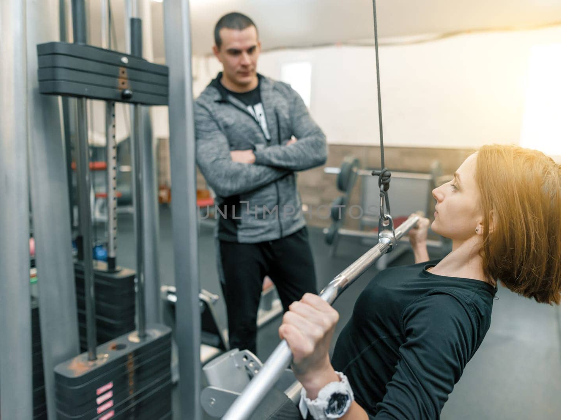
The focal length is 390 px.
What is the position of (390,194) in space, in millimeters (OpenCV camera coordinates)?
(1030, -142, 3631)

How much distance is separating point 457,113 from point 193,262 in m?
3.26

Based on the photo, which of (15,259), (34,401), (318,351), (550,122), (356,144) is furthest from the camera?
(356,144)

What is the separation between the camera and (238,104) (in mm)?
1324

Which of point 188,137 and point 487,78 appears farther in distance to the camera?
point 487,78

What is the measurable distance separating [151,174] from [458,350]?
1.06m

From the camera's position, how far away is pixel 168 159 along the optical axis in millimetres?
5643

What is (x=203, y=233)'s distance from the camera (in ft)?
14.4

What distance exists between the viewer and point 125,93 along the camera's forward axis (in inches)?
37.5

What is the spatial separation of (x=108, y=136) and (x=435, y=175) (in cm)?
293

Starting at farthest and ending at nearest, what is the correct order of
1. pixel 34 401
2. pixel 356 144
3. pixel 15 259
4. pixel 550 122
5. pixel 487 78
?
pixel 356 144 > pixel 487 78 > pixel 550 122 > pixel 34 401 > pixel 15 259

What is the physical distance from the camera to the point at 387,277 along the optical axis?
0.70m

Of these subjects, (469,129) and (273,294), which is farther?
(469,129)

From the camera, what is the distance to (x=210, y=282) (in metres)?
2.97

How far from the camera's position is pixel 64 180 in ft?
3.13

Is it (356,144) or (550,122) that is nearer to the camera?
(550,122)

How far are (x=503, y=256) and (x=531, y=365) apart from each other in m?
1.79

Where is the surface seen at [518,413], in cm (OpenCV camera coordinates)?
(89, 76, 145)

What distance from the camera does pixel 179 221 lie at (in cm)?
119

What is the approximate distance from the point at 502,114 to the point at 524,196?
3.17 meters

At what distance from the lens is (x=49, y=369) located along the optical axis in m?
0.97

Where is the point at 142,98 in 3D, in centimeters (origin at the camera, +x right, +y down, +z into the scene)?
(-36, -29, 102)

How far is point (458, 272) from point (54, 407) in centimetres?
102
